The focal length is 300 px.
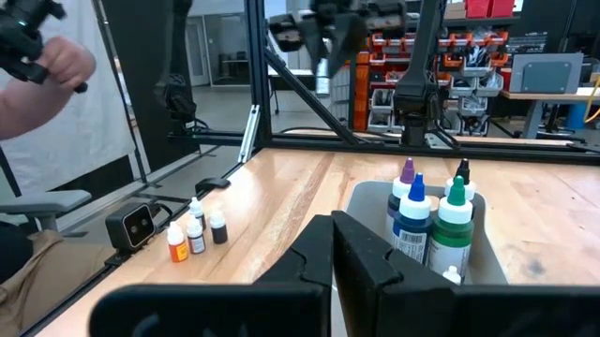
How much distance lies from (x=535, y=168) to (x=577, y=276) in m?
0.335

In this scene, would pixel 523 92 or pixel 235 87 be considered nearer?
pixel 523 92

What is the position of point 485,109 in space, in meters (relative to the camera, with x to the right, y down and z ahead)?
(1.206, -0.396, 1.986)

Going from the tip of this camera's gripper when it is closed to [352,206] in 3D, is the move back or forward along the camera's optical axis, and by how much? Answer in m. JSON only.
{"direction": "forward", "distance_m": 0.235}

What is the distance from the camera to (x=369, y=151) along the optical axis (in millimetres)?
704

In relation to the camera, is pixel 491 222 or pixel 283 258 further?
pixel 491 222

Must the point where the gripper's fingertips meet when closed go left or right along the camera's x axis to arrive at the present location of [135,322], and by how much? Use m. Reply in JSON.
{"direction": "left", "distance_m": 0.031}

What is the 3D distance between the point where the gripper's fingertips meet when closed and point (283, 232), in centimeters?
31.4

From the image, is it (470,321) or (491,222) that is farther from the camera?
(491,222)

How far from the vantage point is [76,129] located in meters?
1.988

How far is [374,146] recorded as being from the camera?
0.699m

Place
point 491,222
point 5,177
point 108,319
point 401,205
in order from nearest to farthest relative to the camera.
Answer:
point 108,319 < point 401,205 < point 491,222 < point 5,177

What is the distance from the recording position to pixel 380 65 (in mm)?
2276

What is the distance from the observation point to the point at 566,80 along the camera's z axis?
181.1 cm

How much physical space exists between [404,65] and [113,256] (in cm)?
220.9

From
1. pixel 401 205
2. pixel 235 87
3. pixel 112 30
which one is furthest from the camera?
pixel 235 87

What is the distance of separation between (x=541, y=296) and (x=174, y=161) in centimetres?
326.1

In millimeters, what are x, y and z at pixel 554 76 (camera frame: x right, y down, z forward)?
(1531, -569, 1824)

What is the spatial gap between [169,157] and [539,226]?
9.804ft

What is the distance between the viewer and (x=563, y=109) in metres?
3.160

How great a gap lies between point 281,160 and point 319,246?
60.3cm

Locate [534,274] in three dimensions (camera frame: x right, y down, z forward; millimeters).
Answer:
(250, 112, 322)

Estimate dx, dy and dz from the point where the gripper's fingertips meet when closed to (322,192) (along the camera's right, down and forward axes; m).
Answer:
(0.026, 0.020, 0.415)

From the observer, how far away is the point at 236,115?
148.79 inches

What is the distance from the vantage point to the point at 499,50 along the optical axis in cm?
192.5

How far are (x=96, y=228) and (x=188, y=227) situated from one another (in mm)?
1937

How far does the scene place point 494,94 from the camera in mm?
1923
